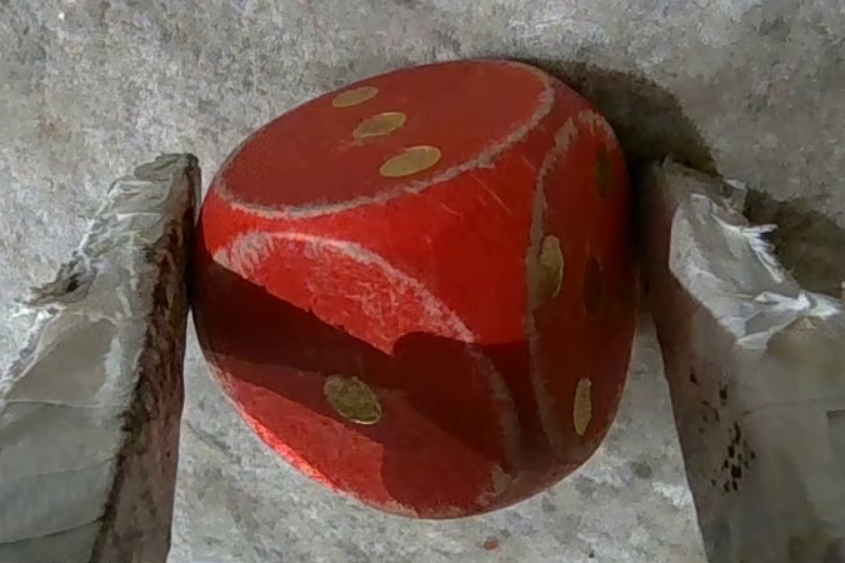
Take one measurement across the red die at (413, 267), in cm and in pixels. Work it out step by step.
Real size ≈ 6.1 cm
Edge pixels: (396, 70), (436, 518)
Apparent size = √((436 - 396)² + (518 - 70)²) = 450 px
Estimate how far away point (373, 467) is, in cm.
10.3
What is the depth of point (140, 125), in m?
0.17
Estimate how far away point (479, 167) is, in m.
0.09
